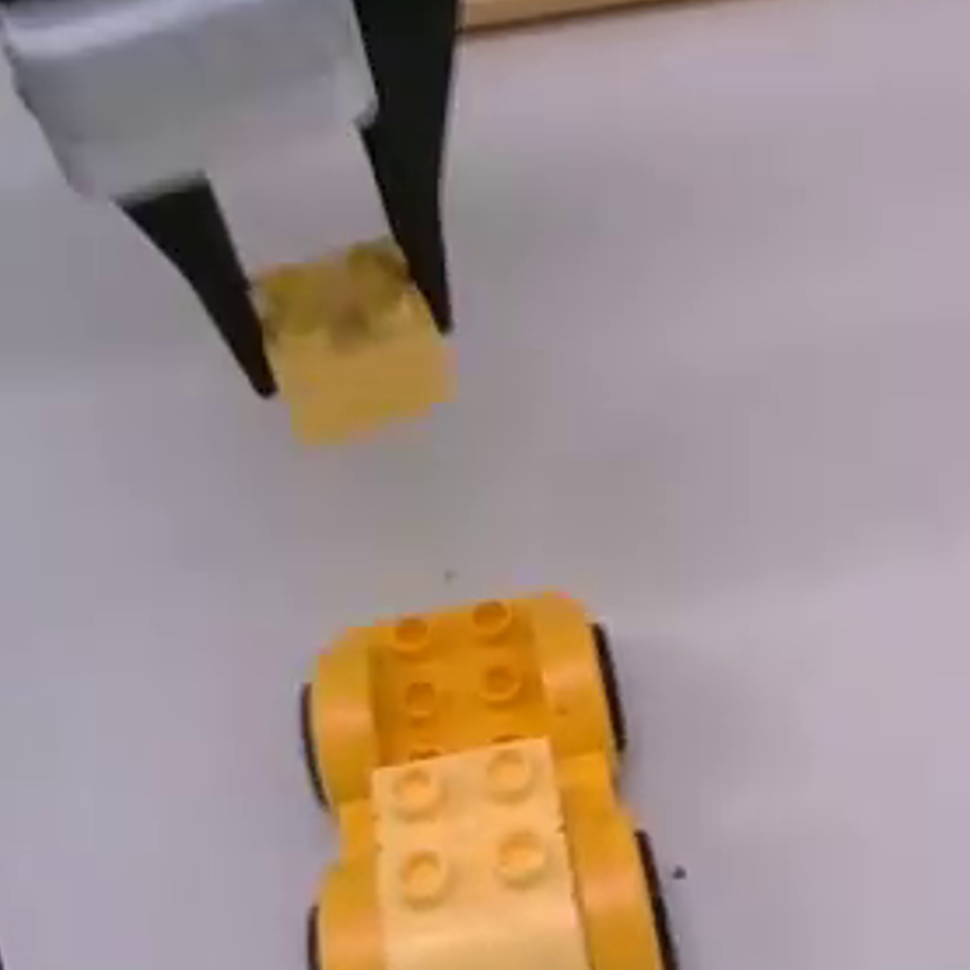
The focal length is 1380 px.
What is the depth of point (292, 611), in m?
0.316
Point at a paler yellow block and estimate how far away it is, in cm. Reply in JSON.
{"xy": [477, 912], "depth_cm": 22.0}
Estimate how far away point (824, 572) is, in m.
0.315
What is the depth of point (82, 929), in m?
0.264
